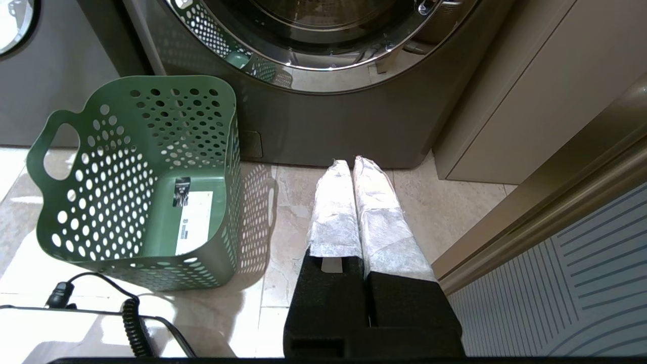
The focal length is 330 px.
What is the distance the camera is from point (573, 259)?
1.010ft

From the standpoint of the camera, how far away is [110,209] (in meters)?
0.640

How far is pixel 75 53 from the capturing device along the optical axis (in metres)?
0.639

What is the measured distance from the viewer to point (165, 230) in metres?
0.786

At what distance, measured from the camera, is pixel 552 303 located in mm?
331

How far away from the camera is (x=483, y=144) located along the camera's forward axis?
31.57 inches

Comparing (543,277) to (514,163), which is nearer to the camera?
(543,277)

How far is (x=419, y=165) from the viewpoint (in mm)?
965

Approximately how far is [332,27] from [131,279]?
575mm

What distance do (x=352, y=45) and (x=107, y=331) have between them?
0.735m

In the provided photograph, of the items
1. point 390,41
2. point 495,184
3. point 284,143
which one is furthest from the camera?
point 495,184

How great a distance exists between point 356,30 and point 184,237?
0.597m

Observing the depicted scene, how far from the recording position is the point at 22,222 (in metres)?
0.778

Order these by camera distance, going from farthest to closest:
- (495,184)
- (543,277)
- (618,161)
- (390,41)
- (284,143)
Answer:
1. (495,184)
2. (284,143)
3. (390,41)
4. (543,277)
5. (618,161)

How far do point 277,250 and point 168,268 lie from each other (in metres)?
0.294

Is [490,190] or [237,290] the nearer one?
[237,290]

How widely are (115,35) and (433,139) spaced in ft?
2.409

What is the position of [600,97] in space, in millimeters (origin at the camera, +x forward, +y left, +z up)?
(660, -559, 174)

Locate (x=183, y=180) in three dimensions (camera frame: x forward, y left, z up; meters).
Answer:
(0.863, 0.375, 0.008)

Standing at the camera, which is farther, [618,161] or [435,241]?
[435,241]

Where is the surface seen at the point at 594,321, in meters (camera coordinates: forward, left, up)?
(0.293, -0.242, -0.124)

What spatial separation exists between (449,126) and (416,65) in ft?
0.976

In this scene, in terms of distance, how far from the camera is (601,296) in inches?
11.26
